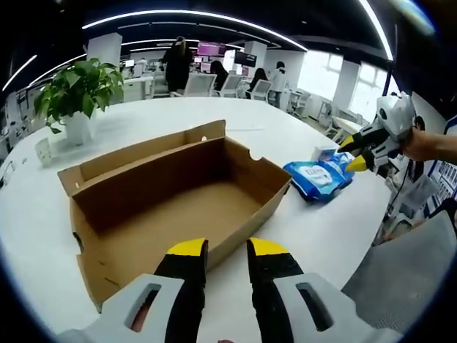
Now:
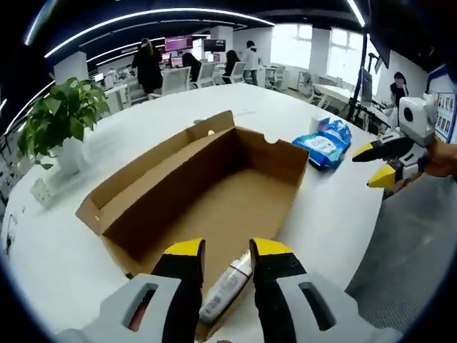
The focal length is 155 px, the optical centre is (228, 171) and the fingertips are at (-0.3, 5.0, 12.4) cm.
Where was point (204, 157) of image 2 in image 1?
[185, 158]
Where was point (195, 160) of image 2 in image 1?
[173, 158]
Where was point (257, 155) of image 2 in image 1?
[240, 170]
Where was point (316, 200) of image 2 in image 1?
[294, 229]
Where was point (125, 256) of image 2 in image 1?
[83, 221]
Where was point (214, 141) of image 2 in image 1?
[198, 144]
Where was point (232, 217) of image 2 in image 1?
[196, 223]
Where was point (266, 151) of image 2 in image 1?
[248, 167]
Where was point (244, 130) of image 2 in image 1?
[233, 142]
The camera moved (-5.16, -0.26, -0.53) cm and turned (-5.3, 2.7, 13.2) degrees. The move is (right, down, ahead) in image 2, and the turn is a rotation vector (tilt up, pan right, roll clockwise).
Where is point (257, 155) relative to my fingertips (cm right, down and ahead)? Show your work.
In image 1: (240, 170)
Lens distortion: small
Corrected for the turn = (240, 170) rotated by (5.3, -2.7, -13.2) degrees = (231, 154)
Disparity in x = 231 − 257 = -26 px
Pixels from centre = 231 − 228 = 3 px
Depth = (focal length × move right − pixels from centre × move ahead) / disparity = (155 × (-5.16) − 3 × (-0.53)) / (-26) = (-799.8 − (-1.59)) / (-26) = -798.21 / (-26) = 30.7 cm
Right of the camera = (x − centre x) × depth / focal length = (257 − 228) × 30.7 / 155 = 5.7 cm
Down from the camera = (y − centre y) × depth / focal length = (155 − 171) × 30.7 / 155 = -3.2 cm
From the fingertips = (right, down, depth) − fingertips = (5.7, -3.2, 30.7) − (-0.3, 5.0, 12.4) = (6.0, -8.2, 18.3) cm
Between the fingers? no
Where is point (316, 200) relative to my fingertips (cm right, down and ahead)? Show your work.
In image 1: (294, 229)
Lens distortion: too large to triangulate
Depth by eye ≈ 26.7 cm
Right of the camera ≈ 17.3 cm
Down from the camera ≈ 5.7 cm
From the fingertips = (right, down, depth) − fingertips = (17.3, 5.7, 26.7) − (-0.3, 5.0, 12.4) = (17.6, 0.7, 14.3) cm
Between the fingers? no
